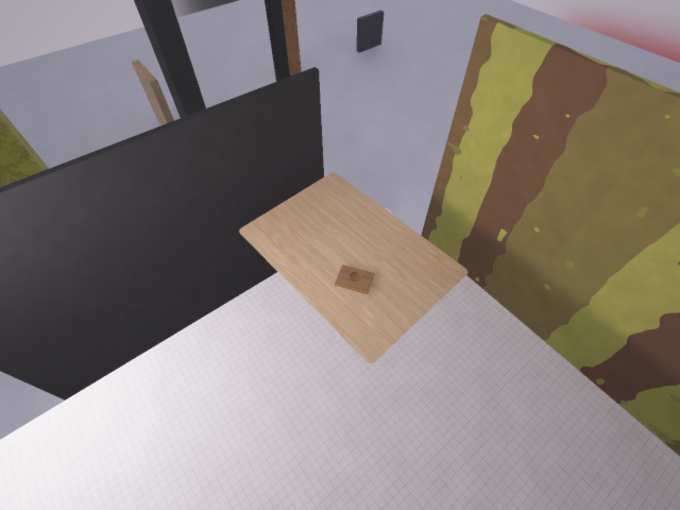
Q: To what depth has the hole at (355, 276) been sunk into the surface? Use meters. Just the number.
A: 0.01
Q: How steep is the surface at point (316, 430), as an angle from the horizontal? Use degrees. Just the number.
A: 0
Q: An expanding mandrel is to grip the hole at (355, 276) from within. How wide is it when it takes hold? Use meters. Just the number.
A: 0.03
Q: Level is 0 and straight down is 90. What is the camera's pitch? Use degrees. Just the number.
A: 54
